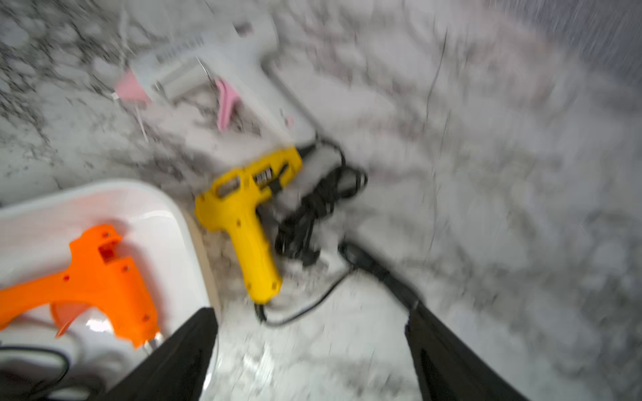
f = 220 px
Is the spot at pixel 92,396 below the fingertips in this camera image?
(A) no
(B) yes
B
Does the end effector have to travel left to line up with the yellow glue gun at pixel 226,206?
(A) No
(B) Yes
B
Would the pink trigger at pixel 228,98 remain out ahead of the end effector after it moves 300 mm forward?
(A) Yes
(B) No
B
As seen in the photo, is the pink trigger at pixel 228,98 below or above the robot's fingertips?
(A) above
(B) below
A
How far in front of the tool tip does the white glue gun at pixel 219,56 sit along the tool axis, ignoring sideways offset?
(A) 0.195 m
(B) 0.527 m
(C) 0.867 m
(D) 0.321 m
A
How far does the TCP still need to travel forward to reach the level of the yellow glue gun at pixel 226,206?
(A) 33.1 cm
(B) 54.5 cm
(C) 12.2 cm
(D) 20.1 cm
C
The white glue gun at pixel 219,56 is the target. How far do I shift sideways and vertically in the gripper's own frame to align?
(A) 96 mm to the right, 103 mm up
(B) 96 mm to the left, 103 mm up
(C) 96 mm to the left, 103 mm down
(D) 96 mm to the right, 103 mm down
B
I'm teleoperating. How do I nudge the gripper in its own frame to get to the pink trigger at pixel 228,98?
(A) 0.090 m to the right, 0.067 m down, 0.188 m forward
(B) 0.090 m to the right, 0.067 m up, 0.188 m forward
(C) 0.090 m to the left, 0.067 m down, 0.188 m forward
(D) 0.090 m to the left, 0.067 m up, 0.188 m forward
D
